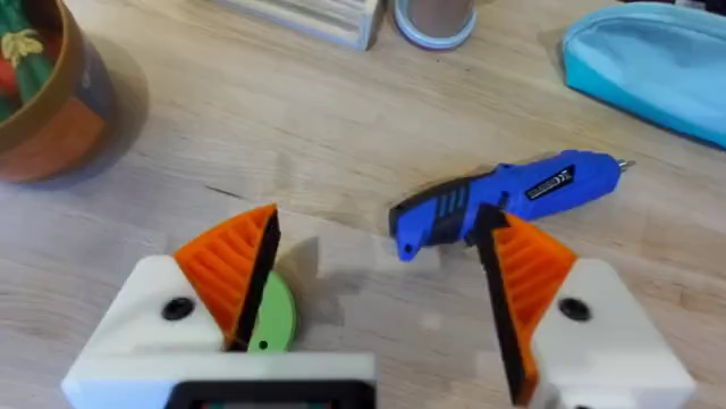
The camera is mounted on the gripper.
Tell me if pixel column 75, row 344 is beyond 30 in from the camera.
no
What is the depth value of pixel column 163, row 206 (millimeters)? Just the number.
327
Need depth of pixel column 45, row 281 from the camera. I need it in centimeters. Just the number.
30.2
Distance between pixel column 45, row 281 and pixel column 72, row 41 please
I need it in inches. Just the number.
6.8
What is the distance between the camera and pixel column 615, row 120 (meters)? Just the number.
0.402
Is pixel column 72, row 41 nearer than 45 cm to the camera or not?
yes
